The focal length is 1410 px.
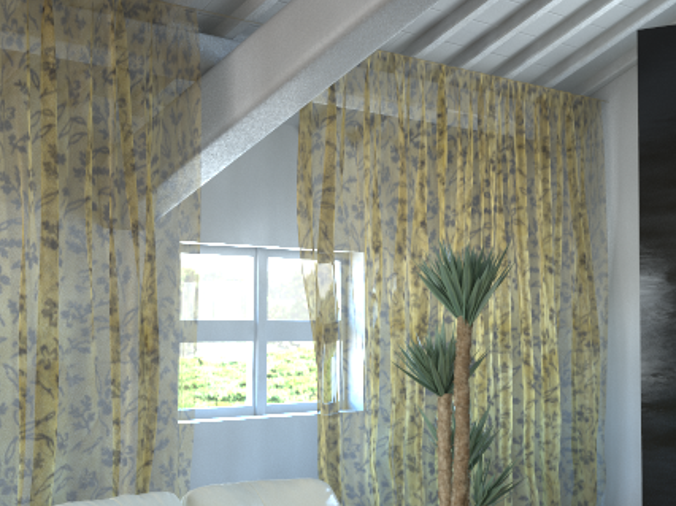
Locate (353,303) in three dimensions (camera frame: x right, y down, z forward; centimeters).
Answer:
(13, 46, 1301)

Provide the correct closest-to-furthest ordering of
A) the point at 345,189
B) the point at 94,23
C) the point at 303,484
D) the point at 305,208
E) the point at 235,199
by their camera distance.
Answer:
the point at 303,484 < the point at 235,199 < the point at 94,23 < the point at 345,189 < the point at 305,208

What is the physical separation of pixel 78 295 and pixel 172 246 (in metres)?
1.07

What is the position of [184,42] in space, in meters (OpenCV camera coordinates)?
(-1.24, -1.71, 11.28)

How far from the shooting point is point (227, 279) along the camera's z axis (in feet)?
25.2

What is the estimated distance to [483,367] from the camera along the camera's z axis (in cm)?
1937

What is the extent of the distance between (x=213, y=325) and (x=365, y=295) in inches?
187

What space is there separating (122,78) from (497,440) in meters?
5.78

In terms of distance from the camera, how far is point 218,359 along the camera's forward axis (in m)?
7.60

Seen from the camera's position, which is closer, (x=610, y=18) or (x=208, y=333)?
(x=208, y=333)

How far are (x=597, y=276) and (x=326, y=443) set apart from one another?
3566 mm

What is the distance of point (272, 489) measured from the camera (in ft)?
12.4

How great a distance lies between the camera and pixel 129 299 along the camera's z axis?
1071 centimetres

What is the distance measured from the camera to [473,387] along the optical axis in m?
14.3

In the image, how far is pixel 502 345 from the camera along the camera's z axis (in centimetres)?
2003

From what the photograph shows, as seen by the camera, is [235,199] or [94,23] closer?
[235,199]

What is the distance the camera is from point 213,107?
20.7 ft

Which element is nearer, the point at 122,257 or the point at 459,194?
the point at 122,257

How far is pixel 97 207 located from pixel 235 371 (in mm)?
3595

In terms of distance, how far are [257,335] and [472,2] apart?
2.15 m

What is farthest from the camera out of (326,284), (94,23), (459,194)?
(326,284)

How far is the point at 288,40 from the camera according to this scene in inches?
237

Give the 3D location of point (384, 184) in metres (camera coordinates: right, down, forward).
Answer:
(0.45, -0.66, 13.64)
